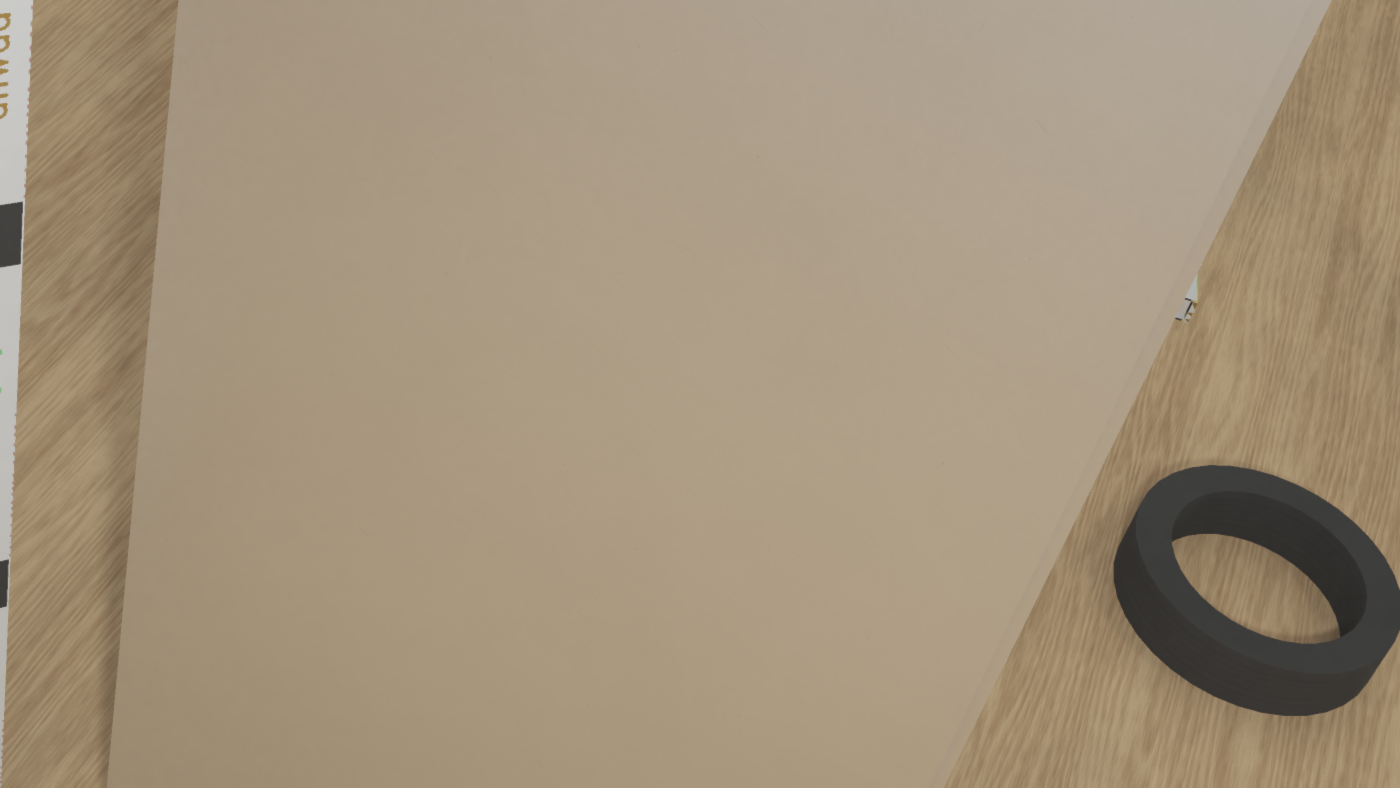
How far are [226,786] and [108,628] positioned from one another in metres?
0.141

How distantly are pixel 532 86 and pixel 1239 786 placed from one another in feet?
1.496

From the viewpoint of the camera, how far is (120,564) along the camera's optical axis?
2.414 ft

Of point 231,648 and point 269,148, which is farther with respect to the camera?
point 231,648

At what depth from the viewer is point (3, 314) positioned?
0.521 meters

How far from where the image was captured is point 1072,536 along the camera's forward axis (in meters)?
0.854

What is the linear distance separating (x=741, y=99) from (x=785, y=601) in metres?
0.126

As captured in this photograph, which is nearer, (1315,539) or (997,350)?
(997,350)

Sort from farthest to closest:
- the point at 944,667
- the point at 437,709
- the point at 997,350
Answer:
the point at 437,709 → the point at 944,667 → the point at 997,350

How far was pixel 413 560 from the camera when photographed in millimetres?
520

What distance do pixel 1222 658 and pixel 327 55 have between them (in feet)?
1.542

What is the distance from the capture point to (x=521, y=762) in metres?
0.552

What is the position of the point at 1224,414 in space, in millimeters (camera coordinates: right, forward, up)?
(218, 931, -9)

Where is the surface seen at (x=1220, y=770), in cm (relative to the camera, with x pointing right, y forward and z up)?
(18.2, 78.2, -13.1)

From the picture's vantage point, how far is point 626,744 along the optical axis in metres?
0.537

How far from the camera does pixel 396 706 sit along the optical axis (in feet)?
1.815

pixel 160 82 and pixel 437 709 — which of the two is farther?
pixel 160 82

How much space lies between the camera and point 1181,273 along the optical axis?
41.7 centimetres

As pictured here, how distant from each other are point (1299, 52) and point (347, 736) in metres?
0.301

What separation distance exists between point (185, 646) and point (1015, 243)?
253 mm

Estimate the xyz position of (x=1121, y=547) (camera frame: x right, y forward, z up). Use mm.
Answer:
(158, 843, -58)

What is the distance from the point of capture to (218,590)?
54.6 cm

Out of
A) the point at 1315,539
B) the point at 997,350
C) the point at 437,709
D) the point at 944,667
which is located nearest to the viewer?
the point at 997,350
